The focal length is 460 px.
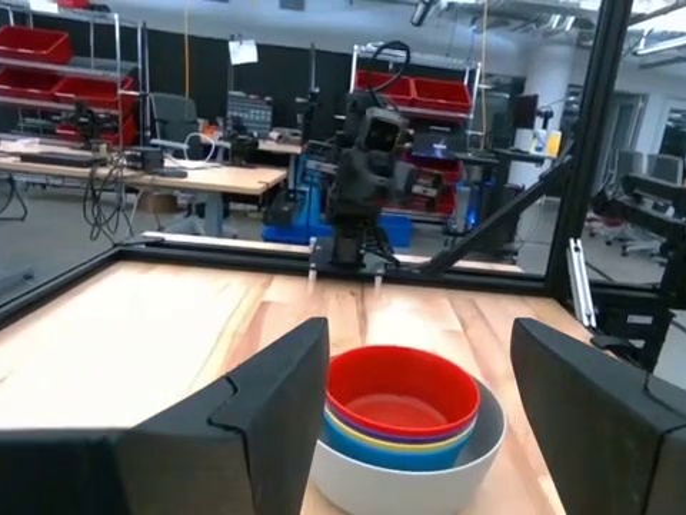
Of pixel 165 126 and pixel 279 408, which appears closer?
pixel 279 408

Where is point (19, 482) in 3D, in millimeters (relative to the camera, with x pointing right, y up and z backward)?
(-25, -18, -38)

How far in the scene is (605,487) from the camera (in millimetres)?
67

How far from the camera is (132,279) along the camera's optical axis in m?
0.683

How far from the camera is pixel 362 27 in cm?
404.2

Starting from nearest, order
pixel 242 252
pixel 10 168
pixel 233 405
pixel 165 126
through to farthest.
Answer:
pixel 233 405, pixel 242 252, pixel 10 168, pixel 165 126

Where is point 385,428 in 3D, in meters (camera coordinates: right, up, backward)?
(0.027, -0.110, -0.296)

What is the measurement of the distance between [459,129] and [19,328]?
3588mm

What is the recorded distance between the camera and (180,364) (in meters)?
0.476

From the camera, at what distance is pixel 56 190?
4213 mm

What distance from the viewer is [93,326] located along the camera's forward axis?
21.14 inches

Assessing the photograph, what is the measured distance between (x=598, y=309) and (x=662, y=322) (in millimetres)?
126

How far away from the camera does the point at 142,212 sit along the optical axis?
3.462 m

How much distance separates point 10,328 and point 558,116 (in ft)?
12.973

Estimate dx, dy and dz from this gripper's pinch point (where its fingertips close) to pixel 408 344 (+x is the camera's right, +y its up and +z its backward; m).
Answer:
(0.060, -0.084, -0.445)

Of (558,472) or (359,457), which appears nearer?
(558,472)

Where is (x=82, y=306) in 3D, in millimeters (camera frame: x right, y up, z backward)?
(-314, -60, -584)

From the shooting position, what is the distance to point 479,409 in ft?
1.153

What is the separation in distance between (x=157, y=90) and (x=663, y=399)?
4.235 meters

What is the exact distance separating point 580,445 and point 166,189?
217.1 centimetres

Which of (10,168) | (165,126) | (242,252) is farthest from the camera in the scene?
(165,126)

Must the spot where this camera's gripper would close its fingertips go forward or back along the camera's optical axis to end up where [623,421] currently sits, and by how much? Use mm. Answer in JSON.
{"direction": "back", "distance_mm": 46}

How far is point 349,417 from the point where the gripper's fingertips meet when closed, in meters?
0.215

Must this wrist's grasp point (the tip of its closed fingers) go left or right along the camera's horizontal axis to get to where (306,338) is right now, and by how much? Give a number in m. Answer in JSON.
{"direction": "left", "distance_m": 0.026}

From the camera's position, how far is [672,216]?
78.7cm

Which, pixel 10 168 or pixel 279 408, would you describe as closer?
pixel 279 408

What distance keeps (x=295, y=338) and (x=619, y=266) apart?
405.4 centimetres
